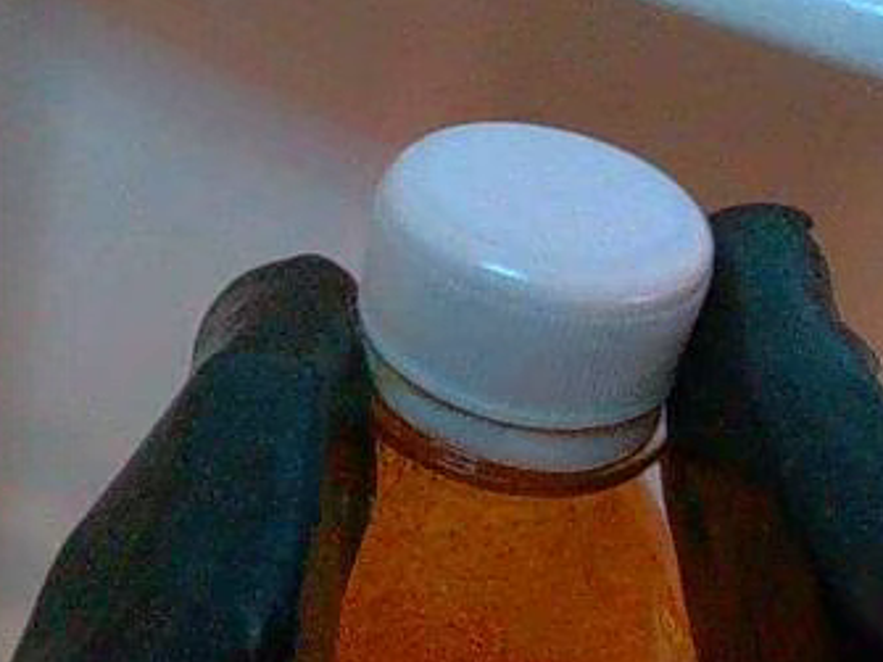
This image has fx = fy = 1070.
Q1. Is the white cap more than 2 in in width? Return a boolean.
A1. false

Q2. what depth is the white cap at
Answer in inches. Roughly is fine. Just the number.
A2. 3

